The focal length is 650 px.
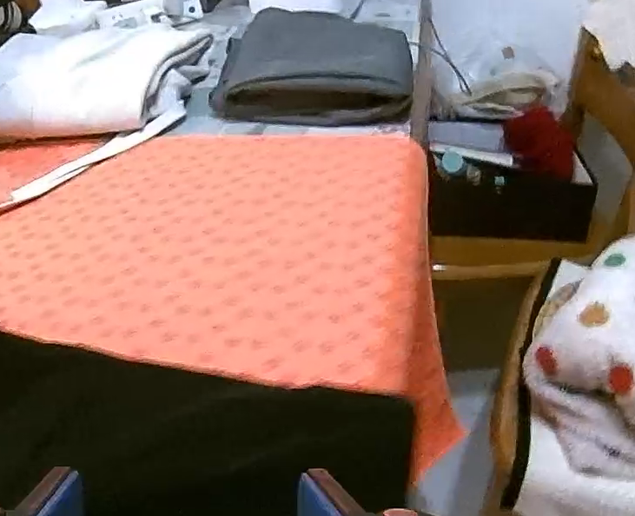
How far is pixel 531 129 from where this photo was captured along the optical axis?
45.05 inches

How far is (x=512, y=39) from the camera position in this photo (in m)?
1.297

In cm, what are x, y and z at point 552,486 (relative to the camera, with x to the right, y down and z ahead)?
(29.3, 26.2, 70.8)

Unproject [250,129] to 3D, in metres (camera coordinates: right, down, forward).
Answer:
(-0.070, -0.140, 0.693)

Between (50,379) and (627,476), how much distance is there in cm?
65.8

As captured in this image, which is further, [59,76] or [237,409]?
[59,76]

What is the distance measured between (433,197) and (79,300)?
0.714m

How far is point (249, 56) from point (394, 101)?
7.61 inches

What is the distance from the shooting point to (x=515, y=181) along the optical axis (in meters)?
1.033

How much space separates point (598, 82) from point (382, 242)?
2.936 feet

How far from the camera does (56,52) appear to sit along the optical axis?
0.752m

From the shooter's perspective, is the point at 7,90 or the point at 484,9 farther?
the point at 484,9

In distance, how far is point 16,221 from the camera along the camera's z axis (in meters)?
0.570

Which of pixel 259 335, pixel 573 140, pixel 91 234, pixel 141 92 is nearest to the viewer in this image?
pixel 259 335

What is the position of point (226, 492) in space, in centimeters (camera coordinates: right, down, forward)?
(-4.1, 10.9, 28.6)

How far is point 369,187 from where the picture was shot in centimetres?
57.9

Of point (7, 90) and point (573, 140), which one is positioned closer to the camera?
point (7, 90)

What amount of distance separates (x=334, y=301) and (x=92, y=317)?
17.6 centimetres

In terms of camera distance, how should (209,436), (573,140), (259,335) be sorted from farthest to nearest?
1. (573,140)
2. (259,335)
3. (209,436)

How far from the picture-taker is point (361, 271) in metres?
0.482

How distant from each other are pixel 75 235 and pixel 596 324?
56.4 cm

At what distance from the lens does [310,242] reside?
0.513 meters

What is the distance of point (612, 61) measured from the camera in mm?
1105
